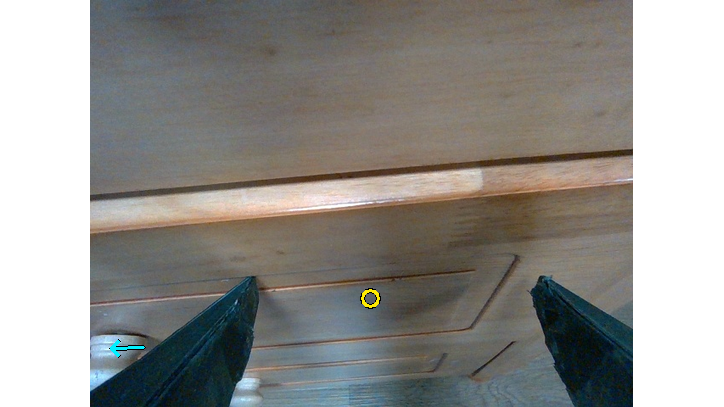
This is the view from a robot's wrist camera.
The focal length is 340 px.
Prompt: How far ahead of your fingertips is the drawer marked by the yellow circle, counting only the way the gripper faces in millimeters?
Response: 7 millimeters

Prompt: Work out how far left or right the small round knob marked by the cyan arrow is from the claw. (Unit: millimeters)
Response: Left 100 millimeters

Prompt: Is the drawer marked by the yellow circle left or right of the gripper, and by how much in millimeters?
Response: Left 5 millimeters

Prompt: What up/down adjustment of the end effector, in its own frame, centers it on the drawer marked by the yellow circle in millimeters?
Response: Down 13 millimeters

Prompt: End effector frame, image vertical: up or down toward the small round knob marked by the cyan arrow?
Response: Down

